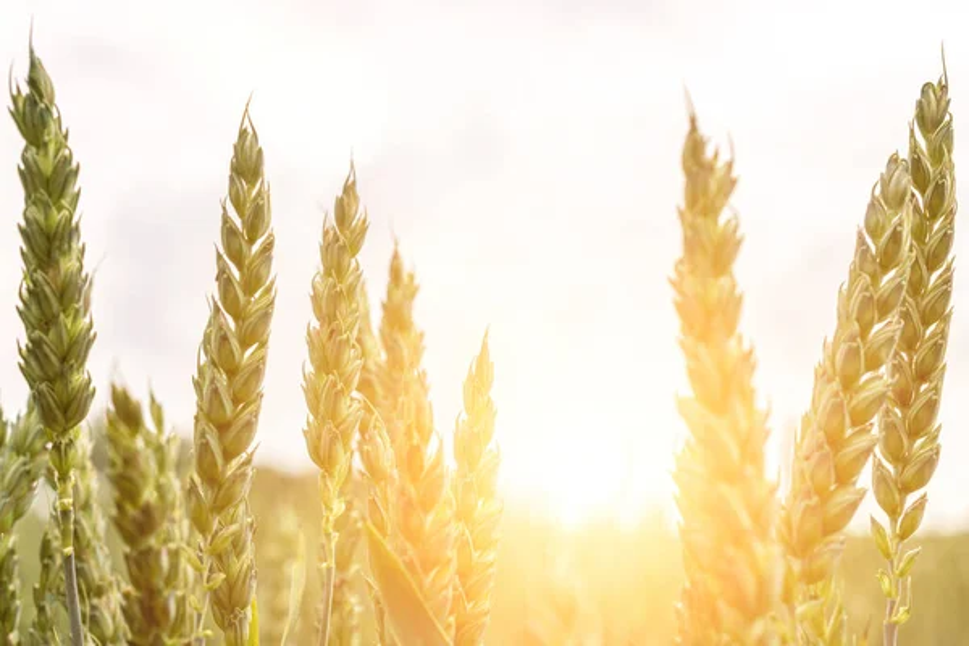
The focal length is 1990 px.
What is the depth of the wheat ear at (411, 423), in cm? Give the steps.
Endpoints: (394, 249), (450, 642)
Physical size: about 8.6 cm
Apparent size = sqrt((450 - 394)^2 + (642 - 249)^2) = 397 px
Distance = focal length * physical size / apparent size = 1990 * 8.6 / 397 = 43.1 cm
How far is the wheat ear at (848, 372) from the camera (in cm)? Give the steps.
Endpoints: (887, 160), (805, 645)
Physical size: about 10.4 cm
Apparent size = sqrt((887 - 805)^2 + (645 - 160)^2) = 492 px
Distance = focal length * physical size / apparent size = 1990 * 10.4 / 492 = 42.1 cm
